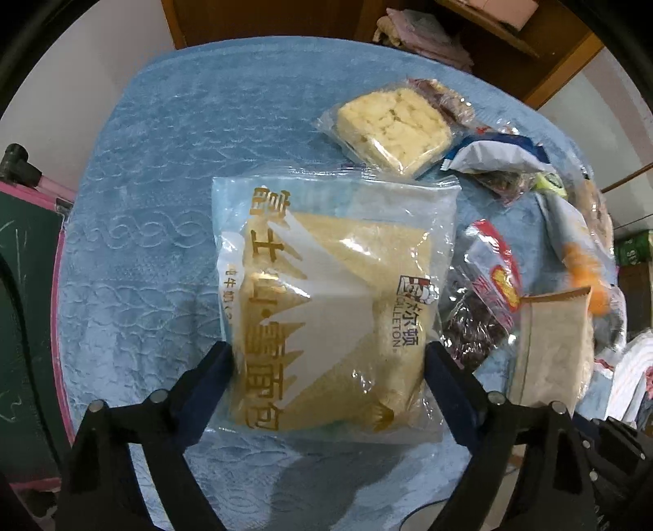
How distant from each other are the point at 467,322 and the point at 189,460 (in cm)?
18.1

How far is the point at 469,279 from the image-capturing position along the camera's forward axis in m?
0.126

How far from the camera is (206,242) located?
0.124 metres

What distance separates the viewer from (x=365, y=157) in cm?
12.9

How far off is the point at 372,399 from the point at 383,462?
0.065 meters

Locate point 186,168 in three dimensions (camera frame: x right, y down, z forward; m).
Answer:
(-0.086, -0.068, 0.129)

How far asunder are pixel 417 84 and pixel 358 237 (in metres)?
0.140

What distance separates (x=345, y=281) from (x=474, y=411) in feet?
0.224

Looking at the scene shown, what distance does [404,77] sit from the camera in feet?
0.534

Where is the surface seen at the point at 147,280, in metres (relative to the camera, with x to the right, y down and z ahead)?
(-0.100, 0.002, 0.117)

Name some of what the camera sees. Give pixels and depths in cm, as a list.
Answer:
- crumbly yellow square cake (392, 125): 12.0 cm
- blue cloth (163, 172): 12.7 cm
- bread pack (331, 302): 9.8 cm

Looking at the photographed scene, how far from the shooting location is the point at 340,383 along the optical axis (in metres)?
0.094

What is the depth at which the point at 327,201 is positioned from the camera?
4.16 inches

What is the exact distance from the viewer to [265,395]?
92mm

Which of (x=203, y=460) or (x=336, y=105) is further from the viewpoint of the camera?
(x=336, y=105)

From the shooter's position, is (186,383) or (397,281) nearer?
(186,383)

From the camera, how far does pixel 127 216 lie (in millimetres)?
120

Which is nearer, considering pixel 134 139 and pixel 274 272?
pixel 274 272
